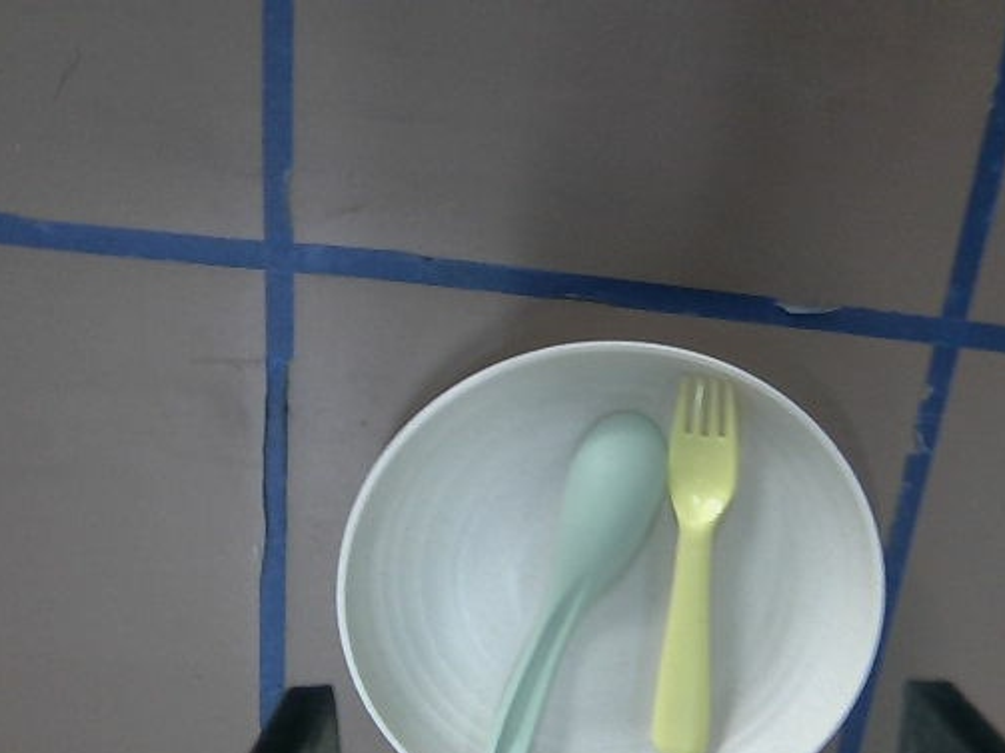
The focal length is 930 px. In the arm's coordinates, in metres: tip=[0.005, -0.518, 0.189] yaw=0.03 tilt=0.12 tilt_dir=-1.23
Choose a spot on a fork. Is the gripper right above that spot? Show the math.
Fork: pixel (700, 460)
Where the gripper would land: (573, 419)
Error right in the picture ≈ 0.046 m
Error up in the picture ≈ -0.013 m
Picture right, in the arm's axes = (cos(yaw), sin(yaw)) = (cos(0.03), sin(0.03)) = (1.000, 0.030)
Picture up, in the arm's axes = (-sin(yaw), cos(yaw)) = (-0.030, 1.000)
Move = error right · picture right + error up · picture up = 0.046 · (1.000, 0.030) + (-0.013) · (-0.030, 1.000) = (0.046, -0.012) m
New position = tip + move = (0.005, -0.518) + (0.046, -0.012) = (0.051, -0.530) m
Distance to move = √(0.046² + (-0.012)²) = 0.048 m
Lined up (within 0.02 m)? 0.048 ≥ 0.02, so no
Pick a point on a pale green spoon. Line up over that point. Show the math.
Pale green spoon: pixel (616, 484)
Where the gripper would land: (573, 419)
Error right in the picture ≈ 0.014 m
Error up in the picture ≈ -0.020 m
Picture right, in the arm's axes = (cos(yaw), sin(yaw)) = (cos(0.03), sin(0.03)) = (1.000, 0.030)
Picture up, in the arm's axes = (-sin(yaw), cos(yaw)) = (-0.030, 1.000)
Move = error right · picture right + error up · picture up = 0.014 · (1.000, 0.030) + (-0.020) · (-0.030, 1.000) = (0.015, -0.020) m
New position = tip + move = (0.005, -0.518) + (0.015, -0.020) = (0.020, -0.538) m
Distance to move = √(0.015² + (-0.020)²) = 0.025 m
Already lined up (within 0.02 m)? 0.025 ≥ 0.02, so no
